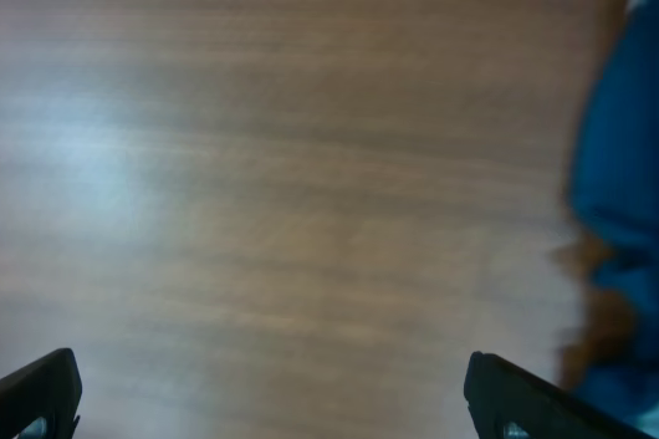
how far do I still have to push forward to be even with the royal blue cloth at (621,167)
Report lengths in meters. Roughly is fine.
0.19 meters
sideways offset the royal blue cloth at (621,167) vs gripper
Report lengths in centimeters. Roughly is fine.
right: 22 centimeters
